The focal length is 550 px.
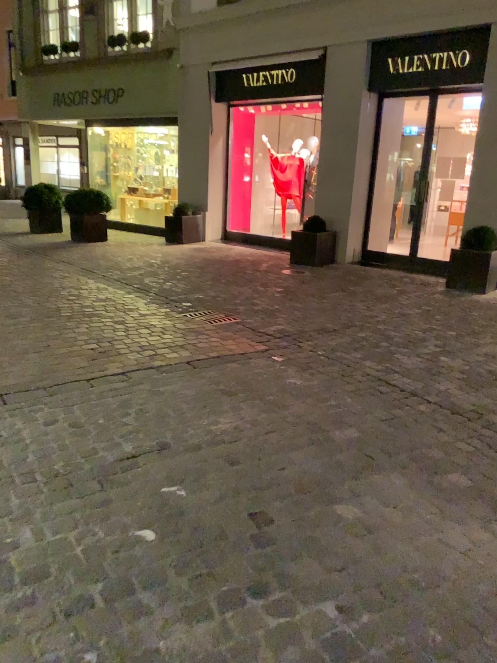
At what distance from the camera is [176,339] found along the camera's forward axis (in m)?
4.30

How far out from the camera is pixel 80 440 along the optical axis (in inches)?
103

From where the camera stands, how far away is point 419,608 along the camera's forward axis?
5.42 ft

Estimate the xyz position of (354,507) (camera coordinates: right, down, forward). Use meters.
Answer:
(0.42, 0.72, 2.16)

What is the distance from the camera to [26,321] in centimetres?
456

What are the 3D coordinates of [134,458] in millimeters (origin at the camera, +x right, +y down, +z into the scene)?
(-506, 601, 2457)

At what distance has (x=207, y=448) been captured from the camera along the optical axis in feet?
8.48

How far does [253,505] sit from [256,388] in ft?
4.12

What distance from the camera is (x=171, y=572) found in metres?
1.76

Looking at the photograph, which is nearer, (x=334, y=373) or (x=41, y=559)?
(x=41, y=559)

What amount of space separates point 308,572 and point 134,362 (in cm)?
224

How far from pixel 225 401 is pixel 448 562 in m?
1.55

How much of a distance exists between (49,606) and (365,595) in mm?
948

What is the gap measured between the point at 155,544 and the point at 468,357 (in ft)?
10.2

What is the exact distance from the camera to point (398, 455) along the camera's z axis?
262cm

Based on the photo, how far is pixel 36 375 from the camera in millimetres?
3430

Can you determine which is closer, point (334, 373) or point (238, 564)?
point (238, 564)

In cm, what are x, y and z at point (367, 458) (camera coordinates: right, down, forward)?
(56, 63, 257)

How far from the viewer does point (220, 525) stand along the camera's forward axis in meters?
2.01

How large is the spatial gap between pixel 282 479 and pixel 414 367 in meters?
1.93
